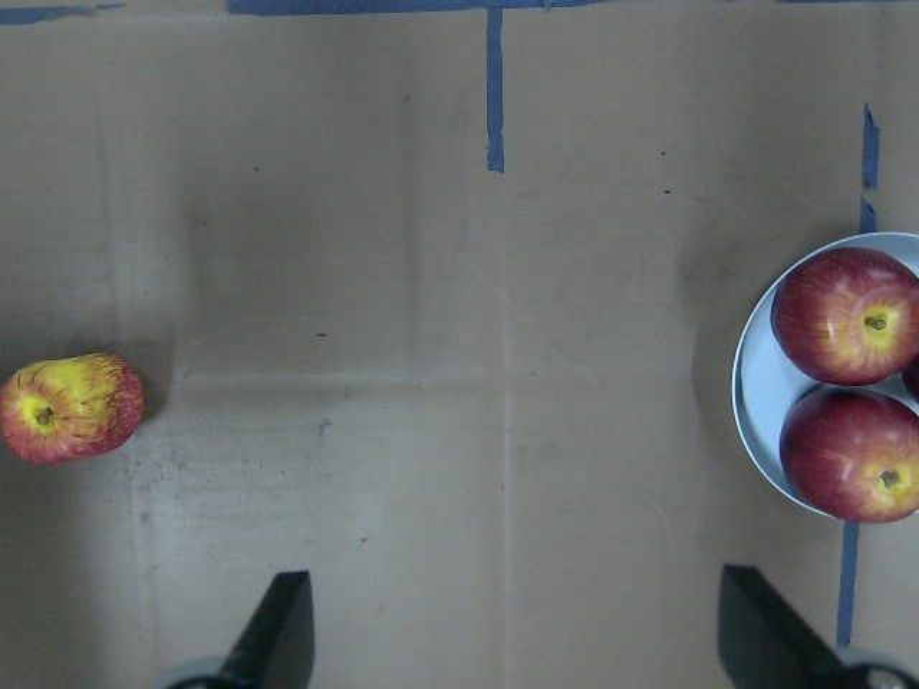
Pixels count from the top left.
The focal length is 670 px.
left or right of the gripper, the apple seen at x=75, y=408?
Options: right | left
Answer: left
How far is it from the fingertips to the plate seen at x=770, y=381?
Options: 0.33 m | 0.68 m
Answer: 0.33 m
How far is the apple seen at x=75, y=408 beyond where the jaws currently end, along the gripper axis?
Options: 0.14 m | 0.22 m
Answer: 0.22 m
